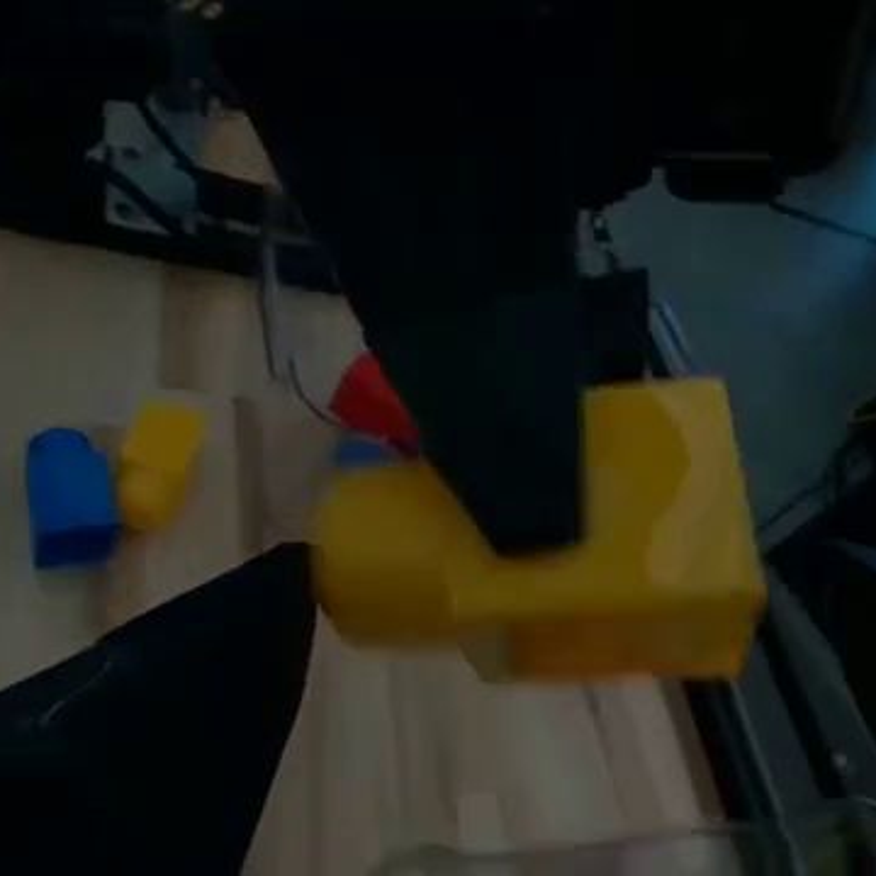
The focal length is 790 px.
To grasp the blue block at pixel (71, 497), the jaws have to slide left.
From the end effector fingertips to the chunky yellow plastic block at pixel (164, 439) it is 32.5 centimetres.
